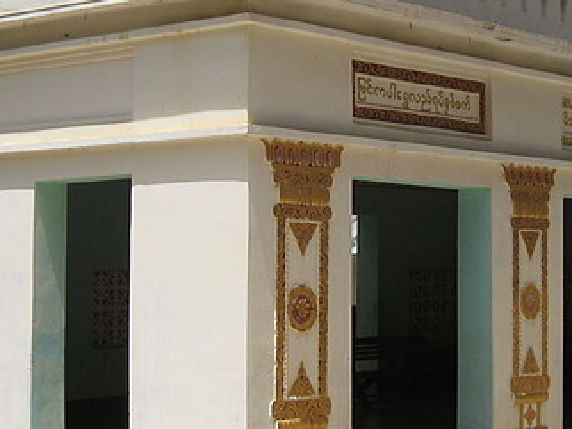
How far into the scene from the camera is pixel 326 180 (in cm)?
937

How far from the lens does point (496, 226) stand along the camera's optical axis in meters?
11.0

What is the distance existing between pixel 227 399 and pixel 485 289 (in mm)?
2942

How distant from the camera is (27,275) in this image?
10.1 m

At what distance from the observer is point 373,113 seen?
9809 mm

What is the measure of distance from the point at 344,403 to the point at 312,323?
0.65 m

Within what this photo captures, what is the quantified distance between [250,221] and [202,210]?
42 cm

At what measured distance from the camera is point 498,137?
10981mm

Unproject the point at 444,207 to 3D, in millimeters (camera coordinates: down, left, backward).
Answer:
(-94, -2045, -17503)

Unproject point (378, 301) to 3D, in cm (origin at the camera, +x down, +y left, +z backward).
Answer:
(113, -120, -1764)

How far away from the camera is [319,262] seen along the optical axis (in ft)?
30.8

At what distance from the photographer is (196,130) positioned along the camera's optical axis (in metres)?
9.01

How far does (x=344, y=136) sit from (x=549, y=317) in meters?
3.14

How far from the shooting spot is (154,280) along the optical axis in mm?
9365

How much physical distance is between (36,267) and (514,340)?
3922mm

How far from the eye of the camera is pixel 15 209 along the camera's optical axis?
33.6 ft

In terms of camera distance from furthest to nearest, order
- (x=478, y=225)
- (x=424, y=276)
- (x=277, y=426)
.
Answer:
(x=424, y=276), (x=478, y=225), (x=277, y=426)

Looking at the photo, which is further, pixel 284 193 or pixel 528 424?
pixel 528 424

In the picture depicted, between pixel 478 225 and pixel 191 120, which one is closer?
pixel 191 120

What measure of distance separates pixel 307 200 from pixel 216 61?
1.13 meters

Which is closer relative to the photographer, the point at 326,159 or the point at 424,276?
the point at 326,159

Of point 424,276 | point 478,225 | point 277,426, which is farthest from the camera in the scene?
point 424,276

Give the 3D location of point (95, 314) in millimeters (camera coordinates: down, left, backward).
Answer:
(1002, 1920, -13745)
